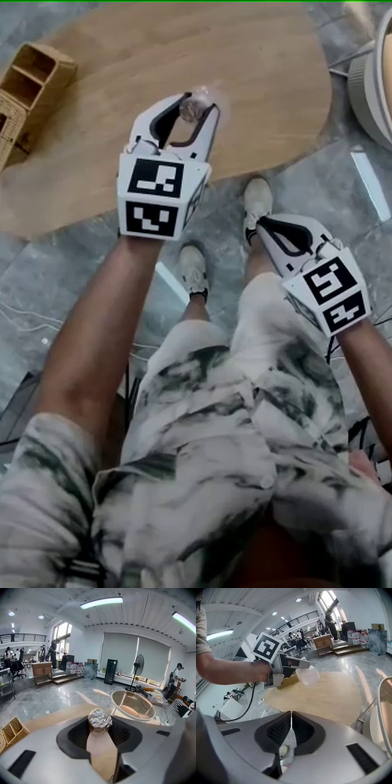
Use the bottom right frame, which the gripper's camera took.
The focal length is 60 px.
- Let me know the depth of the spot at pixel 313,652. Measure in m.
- 2.30 meters
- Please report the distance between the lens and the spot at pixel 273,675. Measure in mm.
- 174 millimeters
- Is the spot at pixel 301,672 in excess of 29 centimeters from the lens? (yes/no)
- no
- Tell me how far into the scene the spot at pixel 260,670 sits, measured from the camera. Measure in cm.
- 16 centimeters
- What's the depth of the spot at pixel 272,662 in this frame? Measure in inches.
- 5 inches
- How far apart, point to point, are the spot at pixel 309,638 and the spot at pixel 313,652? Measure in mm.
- 3607 millimeters
